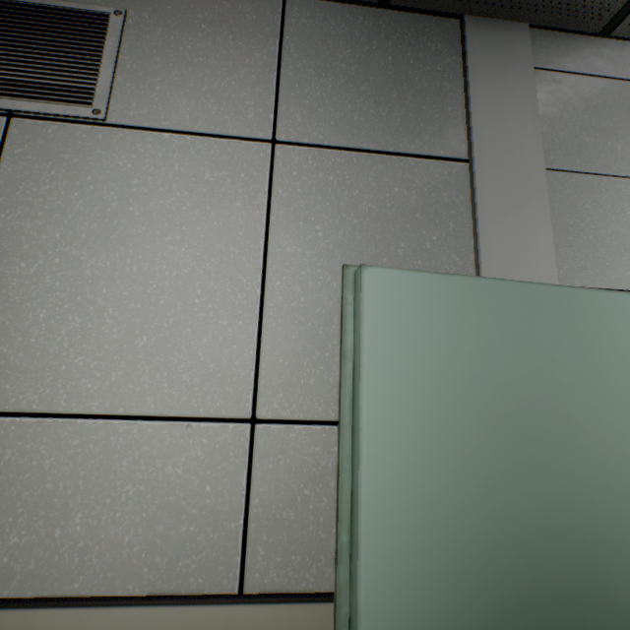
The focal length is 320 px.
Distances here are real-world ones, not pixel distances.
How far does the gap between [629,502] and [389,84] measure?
1620 mm

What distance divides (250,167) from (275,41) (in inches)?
22.7

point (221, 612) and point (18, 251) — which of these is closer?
point (221, 612)

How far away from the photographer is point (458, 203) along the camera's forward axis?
1.21m

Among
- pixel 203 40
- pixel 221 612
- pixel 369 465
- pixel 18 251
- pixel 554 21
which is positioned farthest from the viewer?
pixel 554 21

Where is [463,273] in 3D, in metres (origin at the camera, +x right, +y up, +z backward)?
(0.54, 0.15, -1.15)

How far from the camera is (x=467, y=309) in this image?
89 cm

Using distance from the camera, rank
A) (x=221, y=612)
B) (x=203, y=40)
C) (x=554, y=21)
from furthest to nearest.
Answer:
(x=554, y=21), (x=203, y=40), (x=221, y=612)

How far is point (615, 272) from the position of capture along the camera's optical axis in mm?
1205

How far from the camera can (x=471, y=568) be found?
2.51ft

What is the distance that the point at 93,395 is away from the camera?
3.16ft

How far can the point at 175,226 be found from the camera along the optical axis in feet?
3.56

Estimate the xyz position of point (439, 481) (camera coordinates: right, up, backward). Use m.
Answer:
(0.31, -0.42, -0.79)

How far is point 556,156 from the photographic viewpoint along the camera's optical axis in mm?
1282

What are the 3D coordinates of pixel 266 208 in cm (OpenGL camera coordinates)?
(-17, 38, -113)

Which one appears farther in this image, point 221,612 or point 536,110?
point 536,110

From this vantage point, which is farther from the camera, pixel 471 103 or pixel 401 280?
pixel 471 103

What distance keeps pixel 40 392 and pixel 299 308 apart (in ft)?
2.71

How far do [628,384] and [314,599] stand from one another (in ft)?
3.64

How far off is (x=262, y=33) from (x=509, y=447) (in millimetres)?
1711

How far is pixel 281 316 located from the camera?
106 centimetres

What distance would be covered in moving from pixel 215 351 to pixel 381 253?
2.20ft

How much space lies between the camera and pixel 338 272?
1.11 meters
